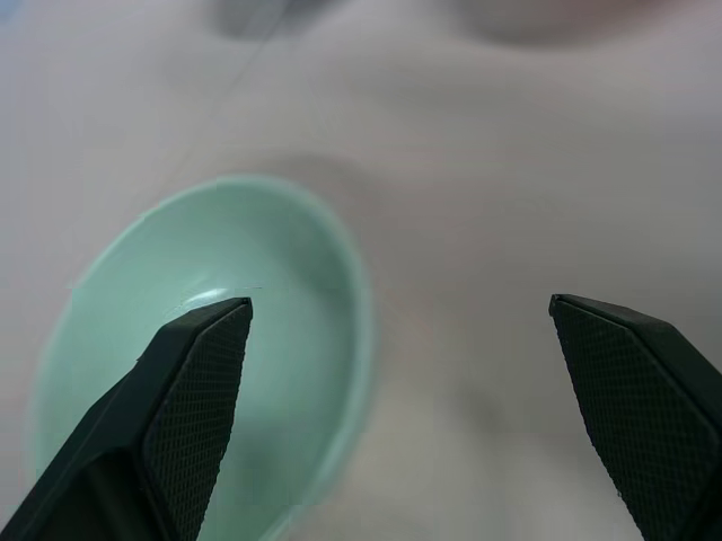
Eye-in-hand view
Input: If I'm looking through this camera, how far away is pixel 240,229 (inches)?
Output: ~7.9in
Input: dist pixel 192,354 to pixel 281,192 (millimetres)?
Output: ~126mm
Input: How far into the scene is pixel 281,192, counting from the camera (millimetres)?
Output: ~187mm
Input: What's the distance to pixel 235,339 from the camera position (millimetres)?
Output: ~92mm
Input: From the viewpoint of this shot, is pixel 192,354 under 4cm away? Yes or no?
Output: no
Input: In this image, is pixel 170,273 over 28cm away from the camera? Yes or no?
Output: no
